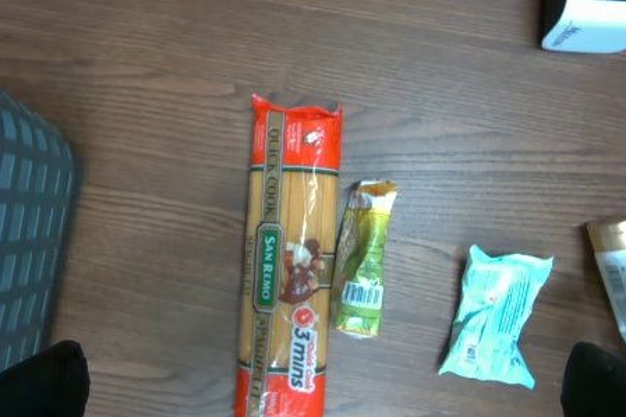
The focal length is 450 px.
Prompt: Scrolling through this picture from its upper end, which of the orange spaghetti pack or the teal packet seen at (x=504, y=281) do you come across first?
Response: the orange spaghetti pack

Prompt: To drag a cursor across this photo from the orange spaghetti pack to the teal packet seen at (x=504, y=281), which way would you move the mouse, left or right?
Response: right

Prompt: After rotating the picture a whole turn, is the orange spaghetti pack on the right or left of the teal packet seen at (x=504, y=281)?
Response: left

